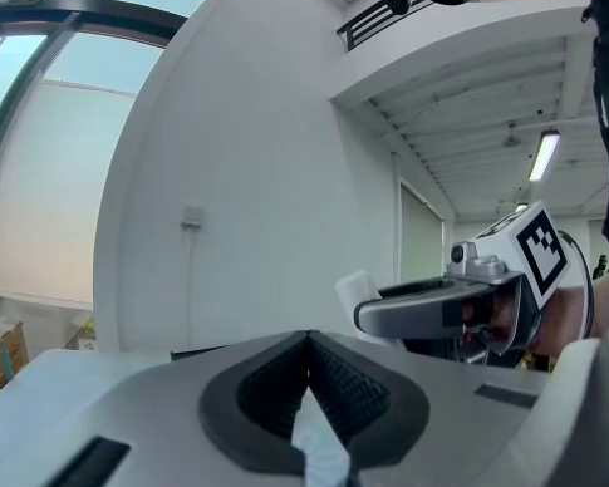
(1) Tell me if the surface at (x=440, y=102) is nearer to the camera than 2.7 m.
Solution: Yes
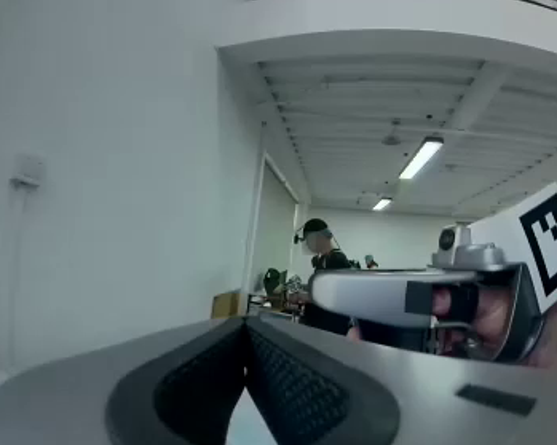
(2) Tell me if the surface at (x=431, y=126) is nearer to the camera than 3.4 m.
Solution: Yes
